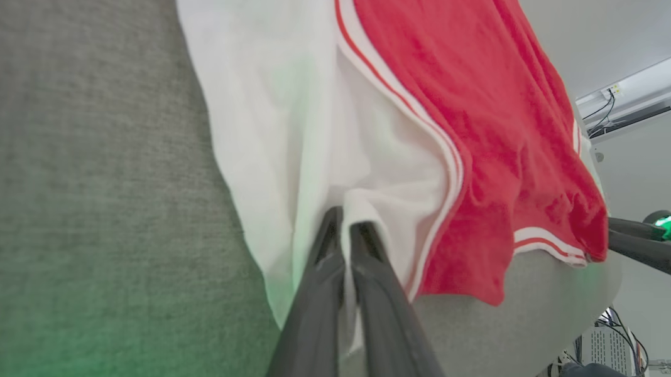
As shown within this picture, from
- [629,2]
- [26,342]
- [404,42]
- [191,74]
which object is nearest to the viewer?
[26,342]

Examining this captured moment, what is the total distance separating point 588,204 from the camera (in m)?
0.250

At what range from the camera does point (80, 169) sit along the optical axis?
0.078 meters

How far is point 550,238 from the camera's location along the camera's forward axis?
0.753 feet

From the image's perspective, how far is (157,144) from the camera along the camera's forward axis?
8.8 centimetres

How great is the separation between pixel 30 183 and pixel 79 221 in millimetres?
13

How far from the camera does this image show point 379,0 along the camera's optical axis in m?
0.139

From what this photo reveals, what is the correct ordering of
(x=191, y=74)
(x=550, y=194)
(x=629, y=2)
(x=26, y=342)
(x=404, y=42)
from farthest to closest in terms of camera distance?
(x=629, y=2)
(x=550, y=194)
(x=404, y=42)
(x=191, y=74)
(x=26, y=342)

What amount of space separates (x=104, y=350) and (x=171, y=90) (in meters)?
0.070

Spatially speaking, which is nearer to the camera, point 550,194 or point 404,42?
point 404,42

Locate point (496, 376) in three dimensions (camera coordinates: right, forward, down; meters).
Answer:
(0.092, 0.178, 0.108)

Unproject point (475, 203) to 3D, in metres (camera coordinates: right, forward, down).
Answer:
(0.070, 0.154, 0.008)

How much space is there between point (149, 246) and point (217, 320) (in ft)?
0.094

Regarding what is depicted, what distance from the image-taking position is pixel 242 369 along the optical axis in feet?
0.312

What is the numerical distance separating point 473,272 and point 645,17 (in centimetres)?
111.8

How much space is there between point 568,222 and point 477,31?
0.174 metres

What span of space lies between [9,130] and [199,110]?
1.70 inches

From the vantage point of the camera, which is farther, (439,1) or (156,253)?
(439,1)

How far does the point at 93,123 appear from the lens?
8.0 centimetres

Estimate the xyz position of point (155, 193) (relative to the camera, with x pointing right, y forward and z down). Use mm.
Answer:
(-49, 86, 1)

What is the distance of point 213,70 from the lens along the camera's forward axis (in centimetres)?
9.4

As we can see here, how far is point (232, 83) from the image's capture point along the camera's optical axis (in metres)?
0.094

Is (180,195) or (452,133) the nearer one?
(180,195)
